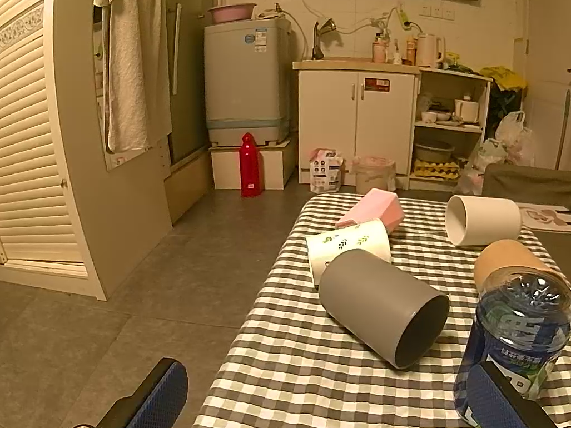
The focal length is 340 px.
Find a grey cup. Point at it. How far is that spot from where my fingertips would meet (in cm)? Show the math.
Where the fingertips would meet: pixel (325, 354), depth ≈ 13.1 cm
Grey cup: pixel (383, 305), depth ≈ 25.5 cm
Ahead = object depth - fingertip depth = 25.5 - 13.1 = 12.4 cm
Right of the fingertips ≈ 4.4 cm
Down from the fingertips ≈ -0.5 cm
Straight-line distance = √(ahead² + right² + down²) = √(12.4² + 4.4² + (-0.5)²) = 13.2 cm
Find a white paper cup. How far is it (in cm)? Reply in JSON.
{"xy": [476, 219], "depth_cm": 42.2}
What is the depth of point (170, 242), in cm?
150.3
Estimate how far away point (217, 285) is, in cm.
122.6
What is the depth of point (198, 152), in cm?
188.2
